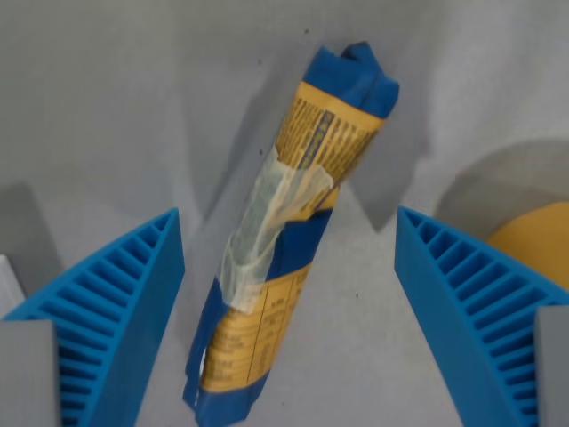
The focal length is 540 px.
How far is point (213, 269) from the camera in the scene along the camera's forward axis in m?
0.224

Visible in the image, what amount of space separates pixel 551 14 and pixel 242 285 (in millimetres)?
142

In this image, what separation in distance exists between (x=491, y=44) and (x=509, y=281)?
0.113 meters

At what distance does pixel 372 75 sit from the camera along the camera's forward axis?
0.161 m

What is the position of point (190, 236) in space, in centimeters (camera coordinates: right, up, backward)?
(-3.9, -0.7, -21.8)

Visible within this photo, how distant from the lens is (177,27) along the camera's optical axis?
188 mm

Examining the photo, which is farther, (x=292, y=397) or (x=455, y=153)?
(x=292, y=397)

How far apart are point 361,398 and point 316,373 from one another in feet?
0.082

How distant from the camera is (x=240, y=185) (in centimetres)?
21.0

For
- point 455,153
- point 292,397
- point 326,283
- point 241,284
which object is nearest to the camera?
point 241,284

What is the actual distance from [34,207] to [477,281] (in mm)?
172

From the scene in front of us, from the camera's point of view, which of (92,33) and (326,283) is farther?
(326,283)

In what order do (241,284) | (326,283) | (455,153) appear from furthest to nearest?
(326,283) > (455,153) > (241,284)

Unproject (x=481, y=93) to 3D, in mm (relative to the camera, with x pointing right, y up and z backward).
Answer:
(70, 45, -197)

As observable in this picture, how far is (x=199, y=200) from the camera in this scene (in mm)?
212

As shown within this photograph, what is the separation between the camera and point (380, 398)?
0.249m

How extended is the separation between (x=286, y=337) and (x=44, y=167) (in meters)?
0.121

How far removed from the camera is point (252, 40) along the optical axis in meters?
0.190

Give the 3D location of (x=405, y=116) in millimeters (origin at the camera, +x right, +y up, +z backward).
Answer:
(44, 38, -200)

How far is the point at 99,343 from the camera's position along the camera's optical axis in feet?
0.327

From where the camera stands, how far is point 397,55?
7.55 inches

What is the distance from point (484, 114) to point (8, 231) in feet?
0.623
